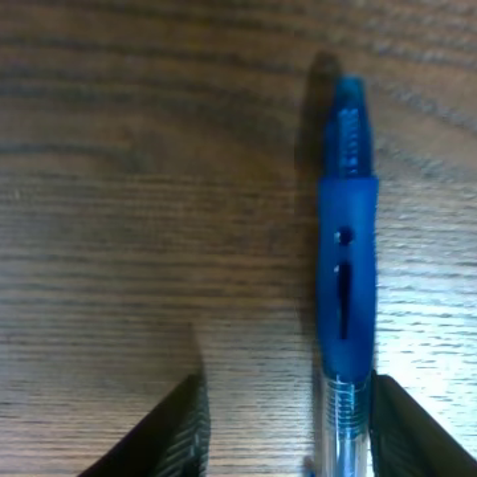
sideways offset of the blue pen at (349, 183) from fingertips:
Right by 0.01 meters
